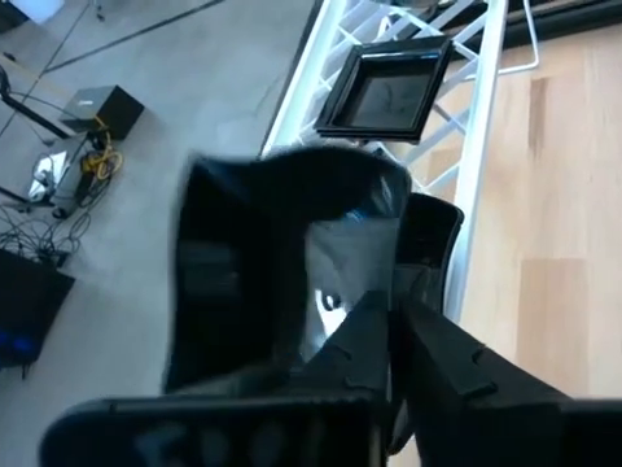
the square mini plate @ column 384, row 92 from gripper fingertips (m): 0.15
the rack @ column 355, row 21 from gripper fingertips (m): 0.23
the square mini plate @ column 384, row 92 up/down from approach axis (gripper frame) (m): 0.05 up
